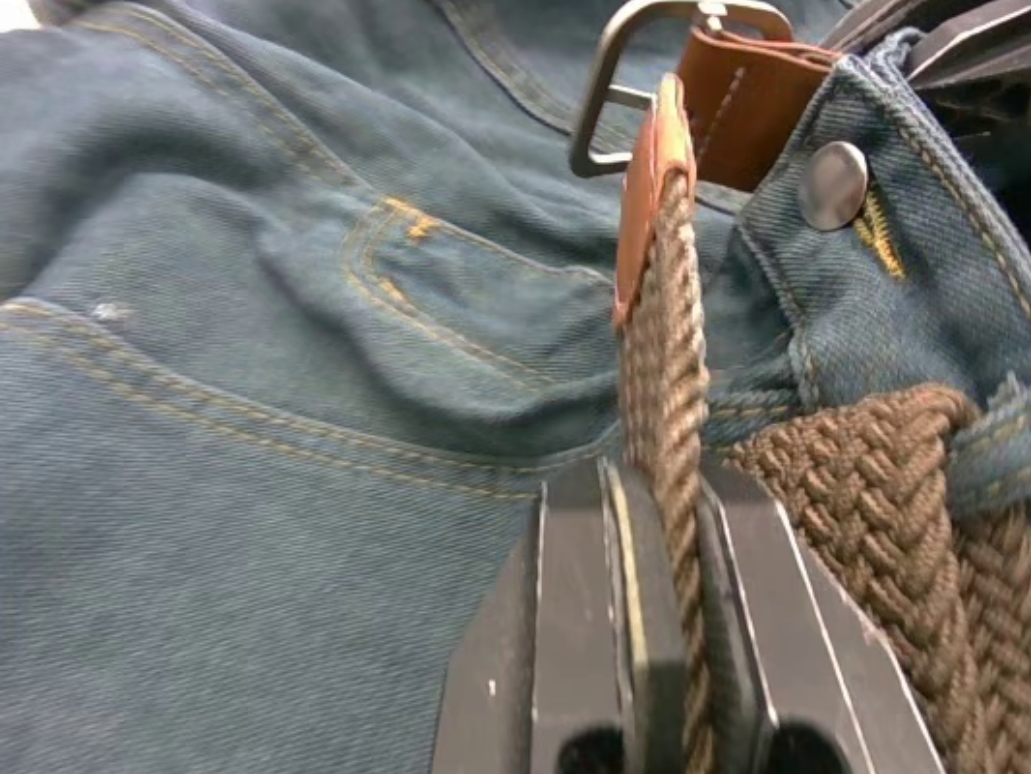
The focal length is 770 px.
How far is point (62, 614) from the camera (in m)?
0.124
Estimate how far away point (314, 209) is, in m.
0.181
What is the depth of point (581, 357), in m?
0.158
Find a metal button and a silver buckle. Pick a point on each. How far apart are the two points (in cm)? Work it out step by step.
Metal button: pixel (832, 188), depth ≈ 12.3 cm
Silver buckle: pixel (710, 8), depth ≈ 13.1 cm
Offset across the image ≈ 3.8 cm
Depth offset = 13.1 − 12.3 = 0.8 cm
Total distance = √(offset across the image² + depth offset²) = √(3.8² + 0.8²) = 3.9 cm
